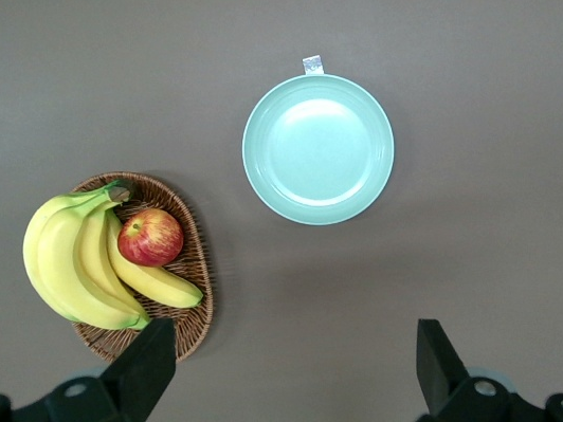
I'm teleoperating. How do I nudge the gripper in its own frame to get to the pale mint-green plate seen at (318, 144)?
0.3 centimeters right, 6.6 centimeters up, 39.4 centimeters forward
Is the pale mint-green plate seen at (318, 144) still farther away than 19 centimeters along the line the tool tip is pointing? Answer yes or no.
Yes
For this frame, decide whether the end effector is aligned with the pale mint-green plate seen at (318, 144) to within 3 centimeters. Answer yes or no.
No
